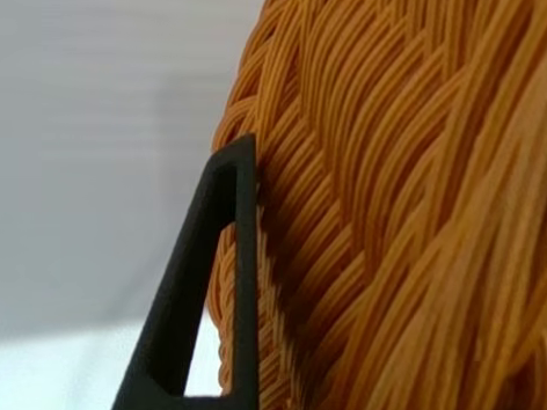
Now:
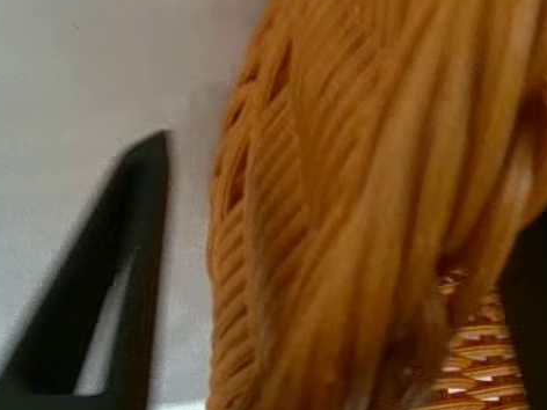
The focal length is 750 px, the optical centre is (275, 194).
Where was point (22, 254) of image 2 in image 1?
[135, 63]
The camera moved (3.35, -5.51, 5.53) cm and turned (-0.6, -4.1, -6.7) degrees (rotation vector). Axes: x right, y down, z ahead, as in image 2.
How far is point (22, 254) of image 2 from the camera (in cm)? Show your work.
Same point in image 1: (135, 63)
Lens distortion: small
Without the rotation = (135, 63) rotated by (0.6, 4.1, 6.7) degrees = (206, 44)
Parallax in y = 44 - 254 = -210 px
Pixels from centre = 44 - 194 = -150 px
Depth = (focal length · move down - pixels from centre · move ahead) / parallax = (750 · (-5.51) - (-150) · 5.53) / (-210) = (-4132.5 - (-829.5)) / (-210) = -3303 / (-210) = 15.7 cm
